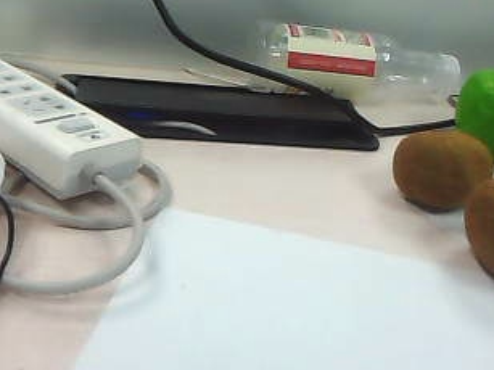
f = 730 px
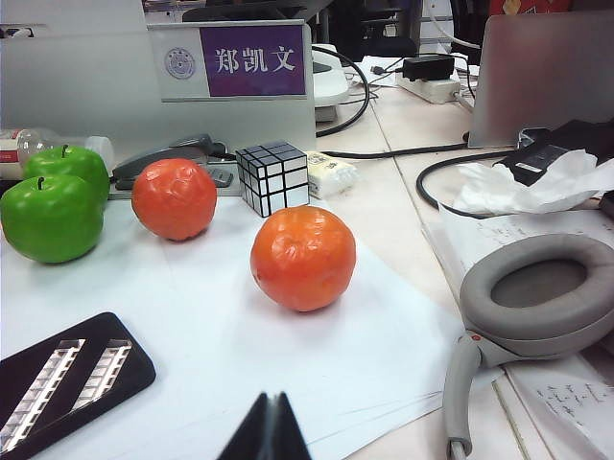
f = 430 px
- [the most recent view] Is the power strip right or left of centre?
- right
